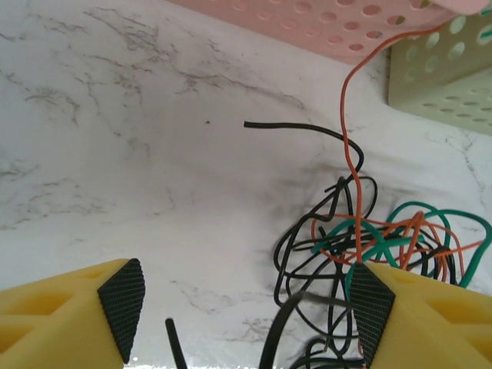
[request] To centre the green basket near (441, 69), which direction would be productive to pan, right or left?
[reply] right
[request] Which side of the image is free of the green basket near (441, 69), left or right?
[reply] left
